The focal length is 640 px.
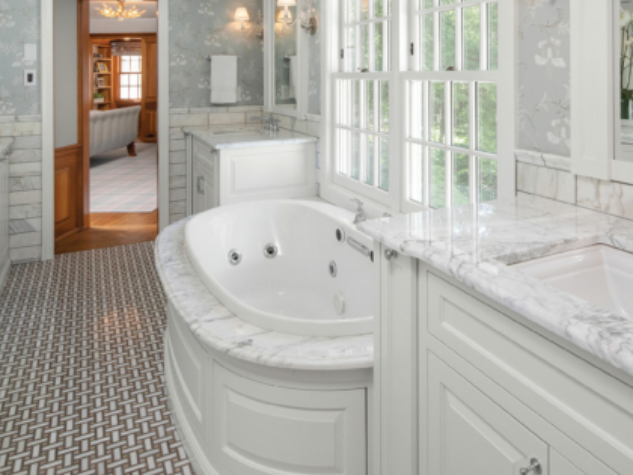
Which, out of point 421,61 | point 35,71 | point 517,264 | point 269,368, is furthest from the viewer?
point 35,71

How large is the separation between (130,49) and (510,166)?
11.9 meters

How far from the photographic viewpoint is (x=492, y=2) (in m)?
2.36

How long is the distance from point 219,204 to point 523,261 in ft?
9.47

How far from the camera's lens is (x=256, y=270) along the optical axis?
11.8ft

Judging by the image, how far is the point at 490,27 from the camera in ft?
7.87

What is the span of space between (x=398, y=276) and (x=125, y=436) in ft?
4.55

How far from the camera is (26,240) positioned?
15.8 ft

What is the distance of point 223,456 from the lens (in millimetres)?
2049

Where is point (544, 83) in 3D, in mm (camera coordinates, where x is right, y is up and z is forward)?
(743, 500, 2021)

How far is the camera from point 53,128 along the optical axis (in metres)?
4.78

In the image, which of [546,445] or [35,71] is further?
[35,71]

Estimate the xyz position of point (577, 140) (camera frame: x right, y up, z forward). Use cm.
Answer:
(79, 29, 188)

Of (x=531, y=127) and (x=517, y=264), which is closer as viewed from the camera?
(x=517, y=264)

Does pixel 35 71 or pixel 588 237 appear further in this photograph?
pixel 35 71

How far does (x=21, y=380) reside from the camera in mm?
2934

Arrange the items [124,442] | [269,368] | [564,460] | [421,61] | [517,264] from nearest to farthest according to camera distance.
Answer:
[564,460], [517,264], [269,368], [124,442], [421,61]

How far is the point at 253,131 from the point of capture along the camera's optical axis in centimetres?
495

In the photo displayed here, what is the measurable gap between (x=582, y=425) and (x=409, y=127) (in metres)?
2.18

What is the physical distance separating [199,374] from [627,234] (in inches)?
55.6

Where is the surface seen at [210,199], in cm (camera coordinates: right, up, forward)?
(-71, 26, 436)

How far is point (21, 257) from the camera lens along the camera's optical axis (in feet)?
15.8

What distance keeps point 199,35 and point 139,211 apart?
225cm
